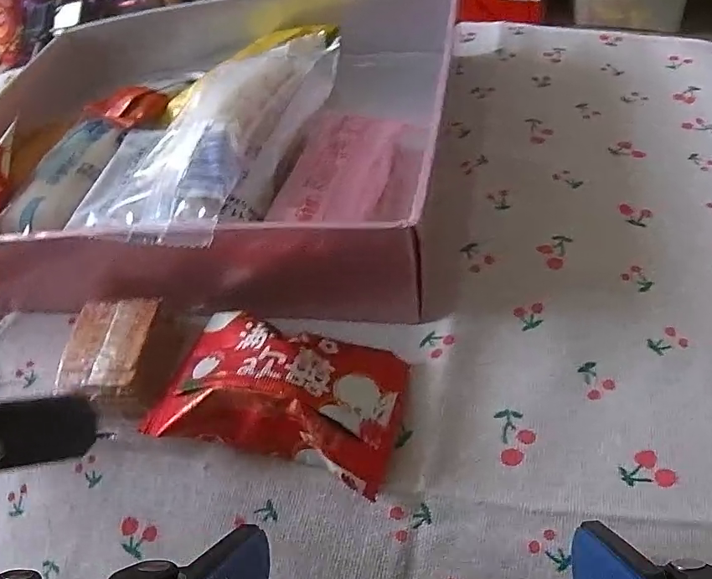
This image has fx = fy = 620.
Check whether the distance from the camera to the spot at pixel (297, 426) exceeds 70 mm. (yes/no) Yes.
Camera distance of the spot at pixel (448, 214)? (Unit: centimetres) 24.2 cm.
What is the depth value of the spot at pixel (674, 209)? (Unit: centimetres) 22.8 cm.
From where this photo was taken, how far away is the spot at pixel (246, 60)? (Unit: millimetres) 253 mm.
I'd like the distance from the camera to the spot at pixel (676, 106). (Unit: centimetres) 27.6 cm.
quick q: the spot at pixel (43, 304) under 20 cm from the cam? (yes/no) No.
